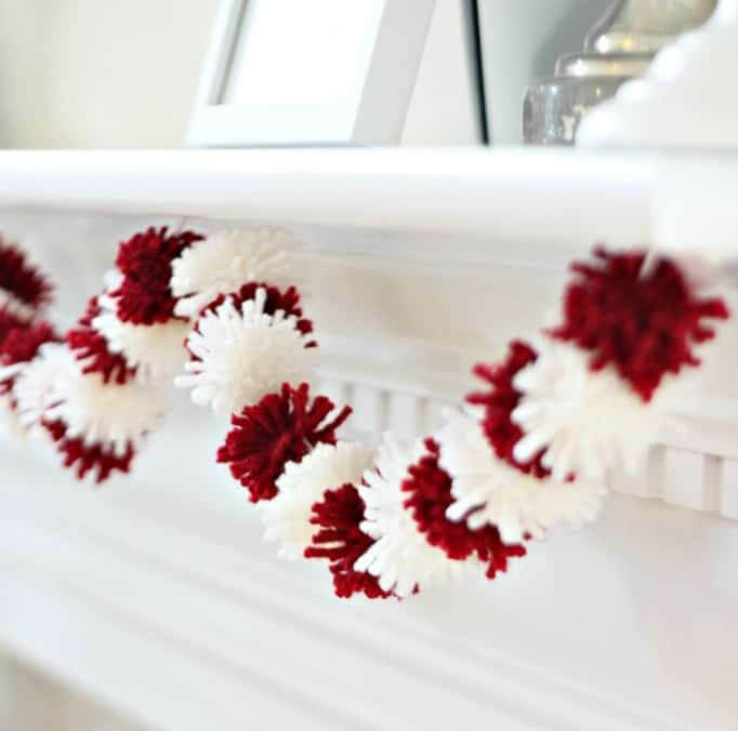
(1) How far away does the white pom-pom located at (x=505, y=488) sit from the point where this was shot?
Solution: 69.9 cm
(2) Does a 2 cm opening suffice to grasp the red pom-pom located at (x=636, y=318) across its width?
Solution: No
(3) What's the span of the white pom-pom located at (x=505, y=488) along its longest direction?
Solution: 6.2 cm
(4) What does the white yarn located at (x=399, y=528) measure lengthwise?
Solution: 6.6 cm
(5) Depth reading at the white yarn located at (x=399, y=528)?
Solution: 75.7 cm
